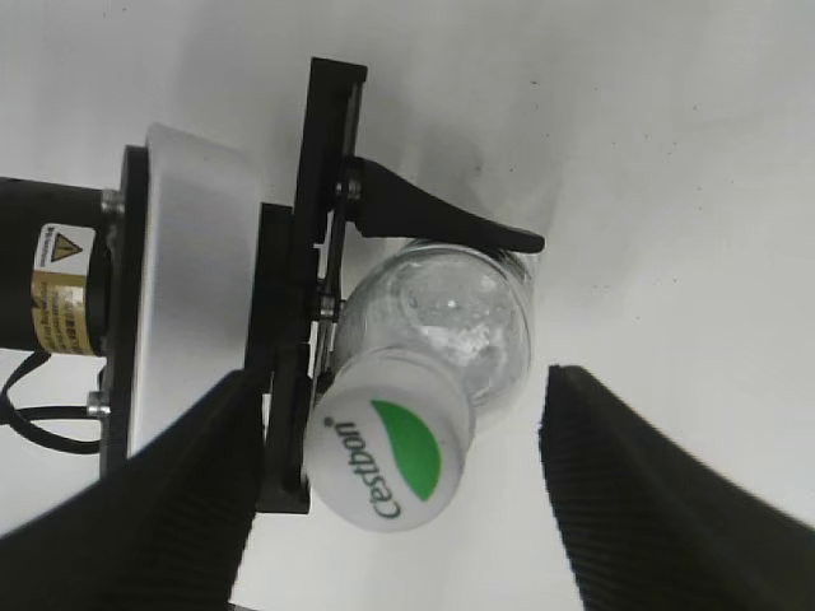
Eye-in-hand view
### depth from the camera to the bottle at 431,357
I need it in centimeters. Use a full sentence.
Measured from the camera, the bottle at 431,357 is 12.2 cm away.

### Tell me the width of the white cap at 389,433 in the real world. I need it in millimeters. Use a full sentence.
Edge to edge, the white cap at 389,433 spans 28 mm.

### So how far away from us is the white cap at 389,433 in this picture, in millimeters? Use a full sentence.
Along the camera's viewing axis, the white cap at 389,433 is 109 mm out.

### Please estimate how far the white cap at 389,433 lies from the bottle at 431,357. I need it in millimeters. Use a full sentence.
The vector from the white cap at 389,433 to the bottle at 431,357 has a length of 19 mm.

